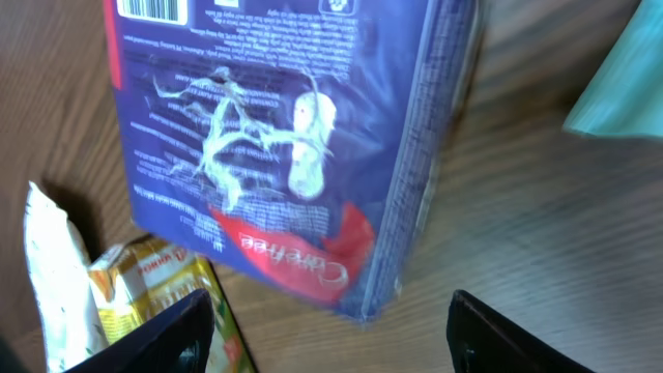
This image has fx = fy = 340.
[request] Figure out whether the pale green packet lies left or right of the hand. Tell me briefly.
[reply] Right!
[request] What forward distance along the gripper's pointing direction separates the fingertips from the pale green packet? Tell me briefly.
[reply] Around 3.4 cm forward.
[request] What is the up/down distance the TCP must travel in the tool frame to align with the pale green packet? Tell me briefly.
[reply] Roughly 4.9 cm up.
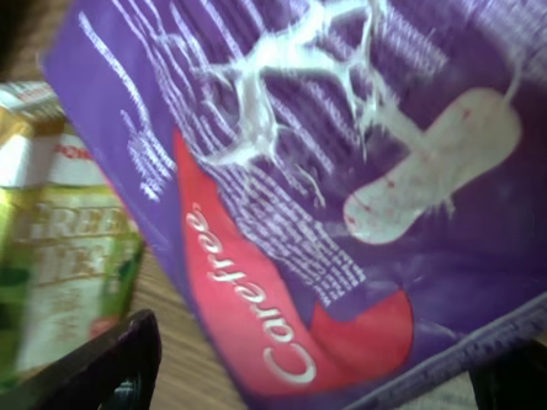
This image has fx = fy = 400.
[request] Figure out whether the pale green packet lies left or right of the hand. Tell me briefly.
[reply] Left!
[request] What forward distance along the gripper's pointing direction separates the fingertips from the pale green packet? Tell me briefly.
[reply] Around 4.1 cm forward.
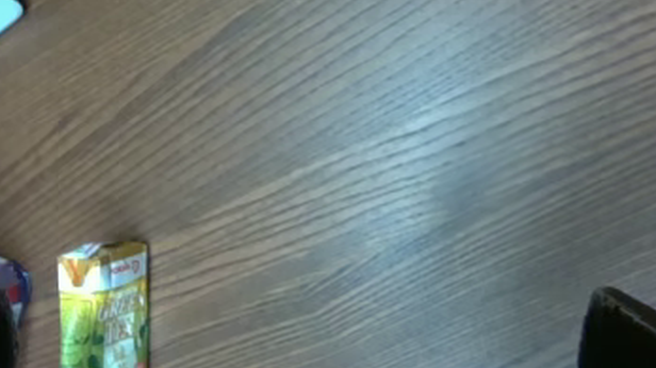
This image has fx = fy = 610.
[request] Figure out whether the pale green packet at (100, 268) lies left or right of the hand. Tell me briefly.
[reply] Left!
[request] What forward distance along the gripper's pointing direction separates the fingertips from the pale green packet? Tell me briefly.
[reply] Around 24.8 cm forward.
